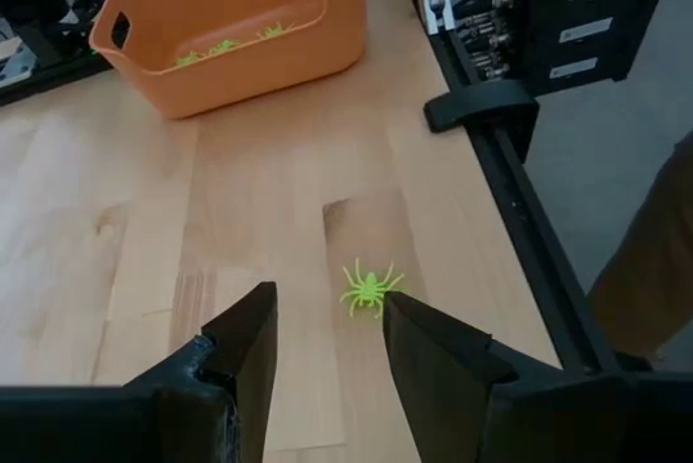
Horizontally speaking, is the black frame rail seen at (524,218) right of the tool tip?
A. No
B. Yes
B.
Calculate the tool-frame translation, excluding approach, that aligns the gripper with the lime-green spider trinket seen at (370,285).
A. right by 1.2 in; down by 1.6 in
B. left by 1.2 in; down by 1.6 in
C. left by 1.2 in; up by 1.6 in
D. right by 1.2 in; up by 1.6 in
A.
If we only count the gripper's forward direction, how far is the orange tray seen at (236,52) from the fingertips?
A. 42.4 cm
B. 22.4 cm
B.
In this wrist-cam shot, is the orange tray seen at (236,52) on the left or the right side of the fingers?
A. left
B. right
A.
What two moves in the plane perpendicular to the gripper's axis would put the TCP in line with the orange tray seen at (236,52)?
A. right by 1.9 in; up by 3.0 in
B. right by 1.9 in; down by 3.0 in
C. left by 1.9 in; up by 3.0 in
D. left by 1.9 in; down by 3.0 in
C.
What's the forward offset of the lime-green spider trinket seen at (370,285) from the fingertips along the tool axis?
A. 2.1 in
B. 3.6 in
B.
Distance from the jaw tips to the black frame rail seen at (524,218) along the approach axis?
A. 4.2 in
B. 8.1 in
A.
